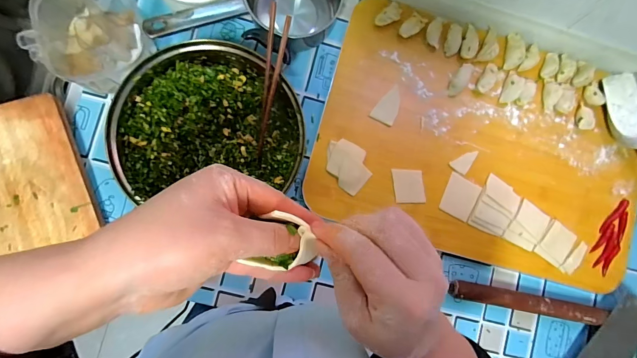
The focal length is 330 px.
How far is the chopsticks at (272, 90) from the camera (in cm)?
49.2
